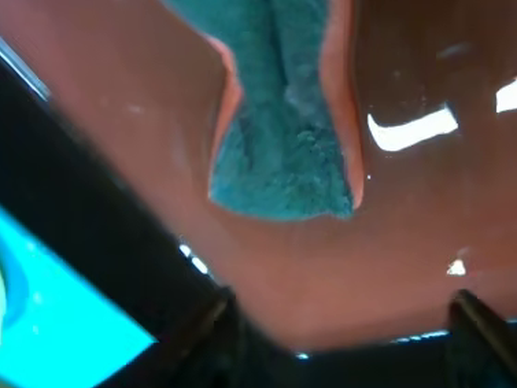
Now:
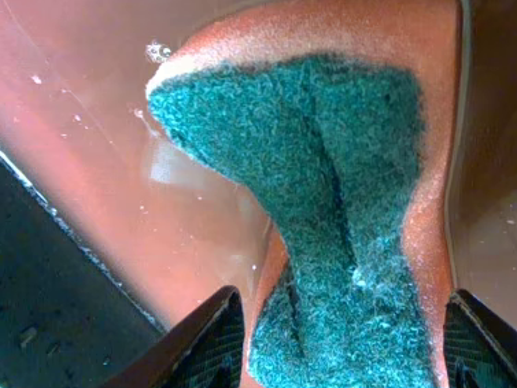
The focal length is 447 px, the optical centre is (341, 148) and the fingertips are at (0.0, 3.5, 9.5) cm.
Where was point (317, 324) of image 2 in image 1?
[264, 129]
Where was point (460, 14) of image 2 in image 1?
out of view
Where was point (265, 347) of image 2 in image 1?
[224, 170]
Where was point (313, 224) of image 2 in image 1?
[258, 45]
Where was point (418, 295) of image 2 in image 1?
[333, 120]
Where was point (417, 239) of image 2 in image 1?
[330, 76]
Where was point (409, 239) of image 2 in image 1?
[324, 74]
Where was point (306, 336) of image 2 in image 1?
[255, 145]
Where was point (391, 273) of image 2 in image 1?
[313, 99]
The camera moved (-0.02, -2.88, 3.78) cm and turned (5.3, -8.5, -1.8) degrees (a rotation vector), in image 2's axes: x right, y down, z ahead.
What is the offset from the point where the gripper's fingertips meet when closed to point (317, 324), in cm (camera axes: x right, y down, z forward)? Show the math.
In image 1: (264, 129)
Lens distortion: small
With the camera's turn undone = (264, 129) rotated by (-5.3, 8.5, 1.8) degrees = (331, 169)
Shift in y = 169 - 324 = -155 px
Pixels from centre = 169 - 148 = 21 px
Depth = (focal length × move down - pixels from centre × move ahead) / shift = (447 × (-2.88) - 21 × 3.78) / (-155) = (-1287.36 - 79.38) / (-155) = -1366.74 / (-155) = 8.8 cm
Right of the camera = (x - centre x) × depth / focal length = (317 - 341) × 8.8 / 447 = -0.5 cm
Down from the camera = (y - centre y) × depth / focal length = (324 - 148) × 8.8 / 447 = 3.5 cm
From the fingertips = (right, down, depth) - fingertips = (-0.5, 3.5, 8.8) - (0.0, 3.5, 9.5) = (-0.5, 0.0, -0.7) cm
Is that point where the fingertips would close? yes
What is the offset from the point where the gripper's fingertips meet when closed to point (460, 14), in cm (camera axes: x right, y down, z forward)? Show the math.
In image 1: out of view, so can't triangulate
Estimated depth ≈ 7.7 cm
Right of the camera = (x - centre x) × depth / focal length = (460 - 341) × 7.7 / 447 = 2.0 cm
Down from the camera = (y - centre y) × depth / focal length = (14 - 148) × 7.7 / 447 = -2.3 cm
From the fingertips = (right, down, depth) - fingertips = (2.0, -2.3, 7.7) - (0.0, 3.5, 9.5) = (2.0, -5.8, -1.8) cm
Is that point where the fingertips would close? no
